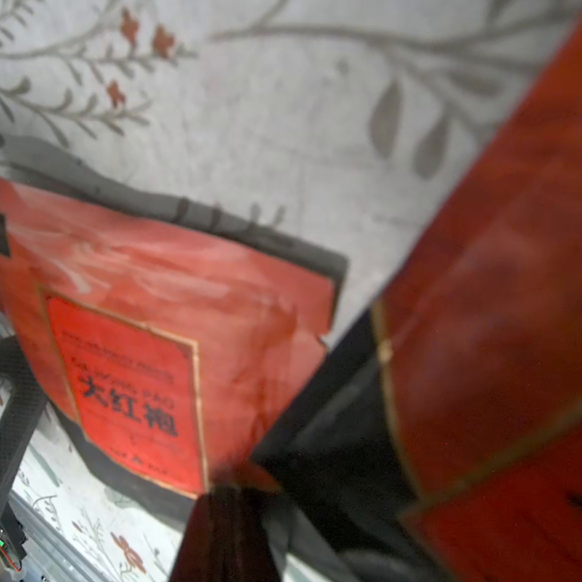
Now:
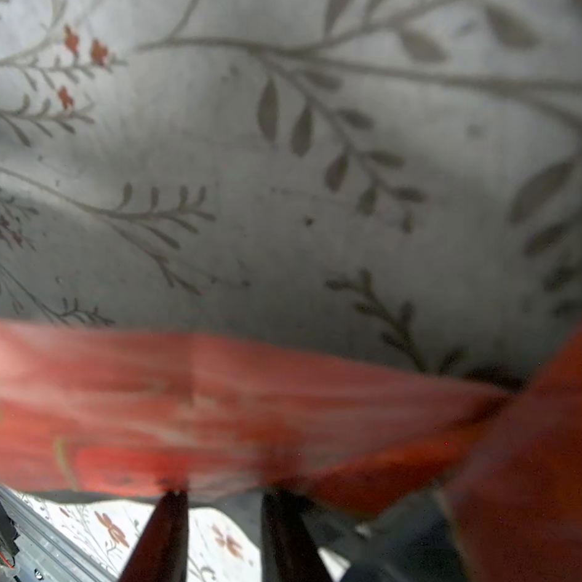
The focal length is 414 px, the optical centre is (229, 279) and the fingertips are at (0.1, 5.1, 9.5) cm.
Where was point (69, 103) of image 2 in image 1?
[120, 100]
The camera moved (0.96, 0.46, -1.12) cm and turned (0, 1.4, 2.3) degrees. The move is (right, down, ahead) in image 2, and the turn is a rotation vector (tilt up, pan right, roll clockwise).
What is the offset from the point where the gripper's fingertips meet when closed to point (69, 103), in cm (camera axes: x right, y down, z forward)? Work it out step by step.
Same point in image 1: (120, 100)
Lens distortion: small
Corrected for the turn = (120, 100) rotated by (0, -1.4, -2.3) degrees = (102, 104)
Disparity in x = 102 − 69 = 33 px
Pixels from centre = 102 − 229 = -127 px
Depth = (focal length × move right − pixels from centre × move ahead) / disparity = (414 × 0.96 − (-127) × (-1.12)) / 33 = (397.44 − 142.24) / 33 = 255.2 / 33 = 7.7 cm
Right of the camera ≈ -3.0 cm
Down from the camera ≈ -3.1 cm
From the fingertips = (right, down, depth) − fingertips = (-3.0, -3.1, 7.7) − (0.1, 5.1, 9.5) = (-3.1, -8.2, -1.8) cm
Between the fingers? no
